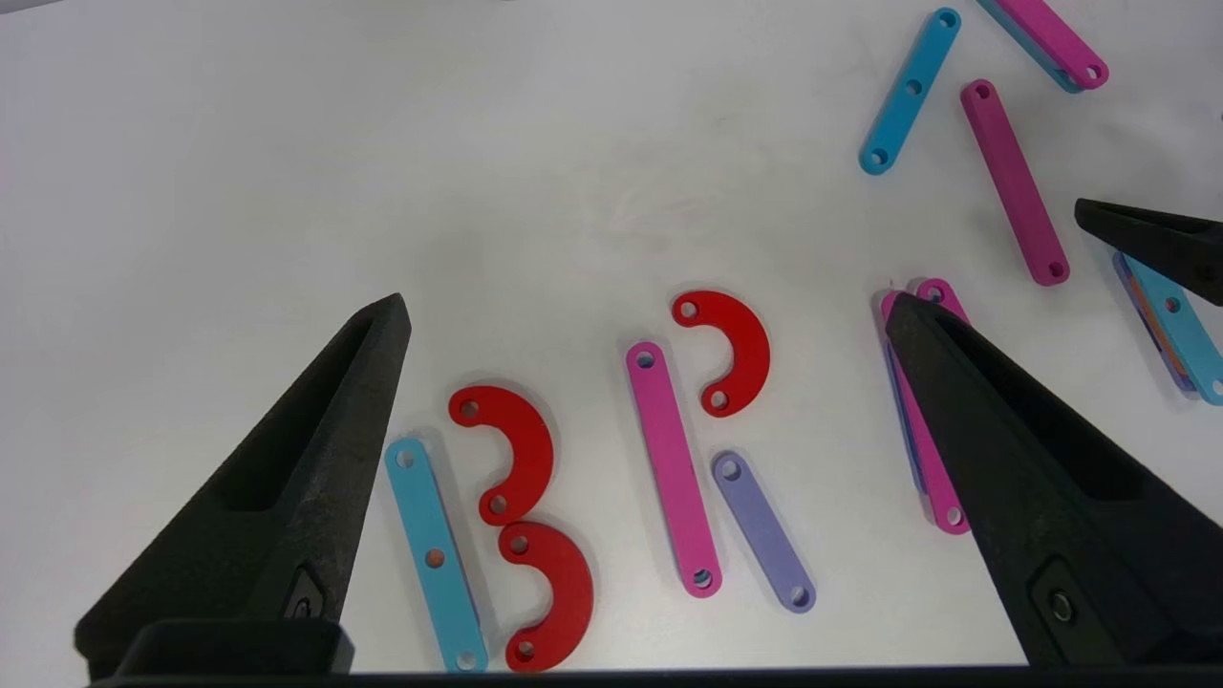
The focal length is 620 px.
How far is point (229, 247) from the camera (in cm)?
33.0
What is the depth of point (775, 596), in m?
0.315
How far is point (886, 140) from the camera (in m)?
0.351
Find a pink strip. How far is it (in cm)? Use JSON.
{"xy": [694, 550], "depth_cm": 31.0}
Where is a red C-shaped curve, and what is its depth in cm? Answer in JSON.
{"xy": [485, 404], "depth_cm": 31.5}
